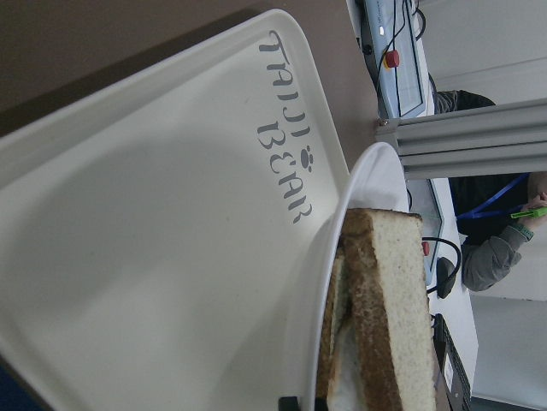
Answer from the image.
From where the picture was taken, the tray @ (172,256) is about 202 mm away.
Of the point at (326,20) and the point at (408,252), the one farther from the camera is the point at (326,20).
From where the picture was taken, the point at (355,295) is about 176 mm away.
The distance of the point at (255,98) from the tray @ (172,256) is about 121 mm.
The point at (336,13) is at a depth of 367 mm.
